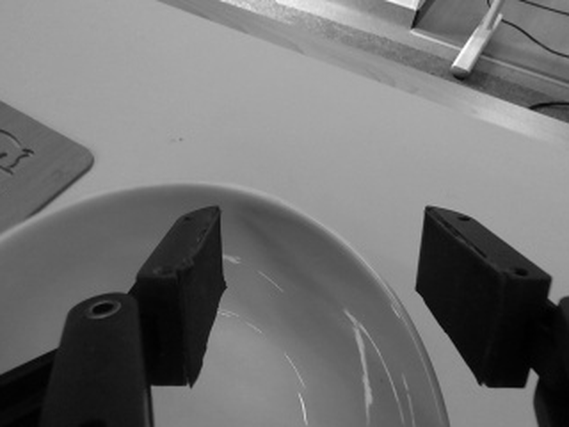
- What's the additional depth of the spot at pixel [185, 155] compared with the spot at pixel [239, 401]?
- roughly 9.7 centimeters
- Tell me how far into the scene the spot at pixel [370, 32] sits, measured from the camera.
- roughly 162.0 centimeters
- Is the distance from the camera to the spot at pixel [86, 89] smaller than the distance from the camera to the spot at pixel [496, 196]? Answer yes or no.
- no
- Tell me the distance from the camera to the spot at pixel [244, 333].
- roughly 18.1 centimeters
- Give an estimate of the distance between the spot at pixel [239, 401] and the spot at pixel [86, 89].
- roughly 26.6 centimeters
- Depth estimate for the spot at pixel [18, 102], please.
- roughly 29.7 centimeters
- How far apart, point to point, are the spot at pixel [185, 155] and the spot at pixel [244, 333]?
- roughly 14.2 centimeters
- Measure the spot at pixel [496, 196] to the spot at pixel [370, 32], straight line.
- roughly 156.5 centimeters
